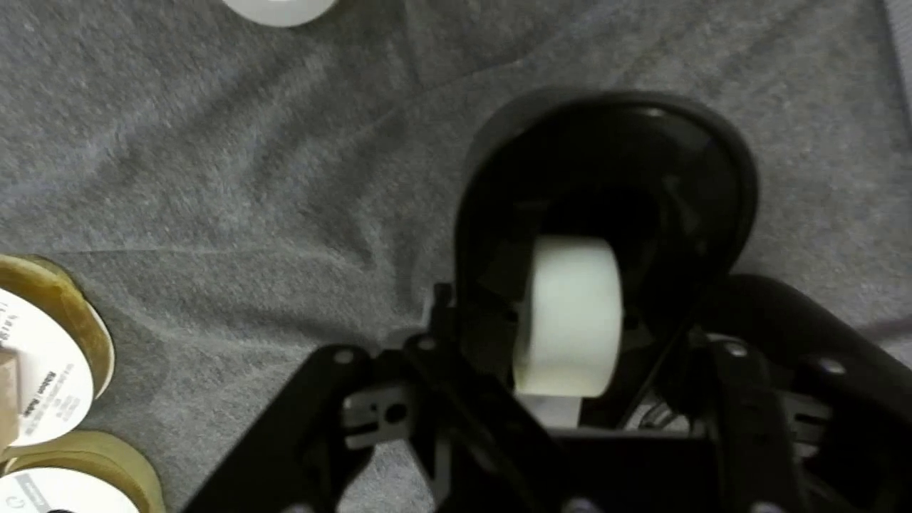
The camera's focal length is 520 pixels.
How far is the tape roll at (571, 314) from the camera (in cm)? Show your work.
True size ~ 3.9 cm
Edge pixels: (561, 396), (580, 237)
Size in the image = sqrt((580 - 561)**2 + (396 - 237)**2) = 160 px
Distance from the camera = focal length * true size / size in the image = 520 * 3.9 / 160 = 12.7 cm
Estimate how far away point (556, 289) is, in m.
0.117
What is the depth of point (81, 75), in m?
0.209
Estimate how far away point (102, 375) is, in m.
0.264
